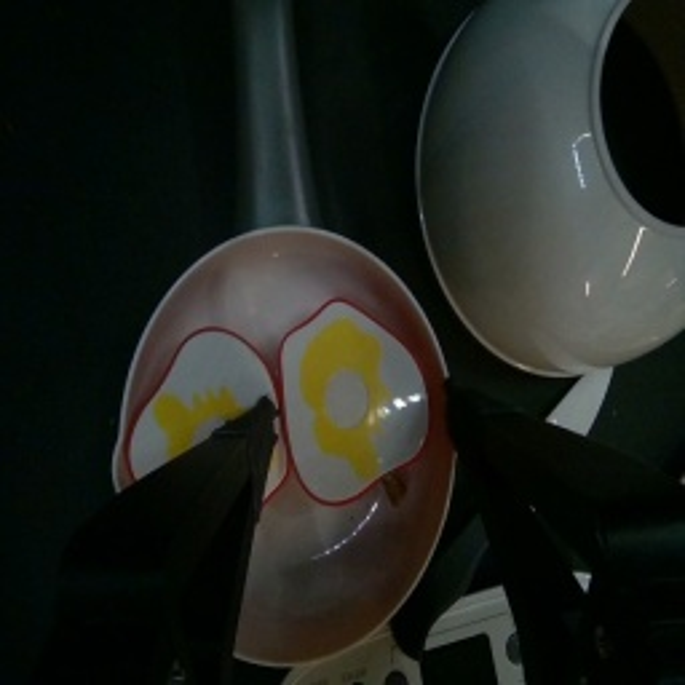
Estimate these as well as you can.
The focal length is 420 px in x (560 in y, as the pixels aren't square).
* **distance from camera to the point at (x=223, y=73):** 7 inches
* **d(the point at (x=223, y=73), the point at (x=151, y=290)):** 3 inches
* **depth of the point at (x=151, y=290):** 7 inches
* **the point at (x=507, y=392) camera depth:** 7 inches
* **estimated depth of the point at (x=279, y=151):** 6 inches
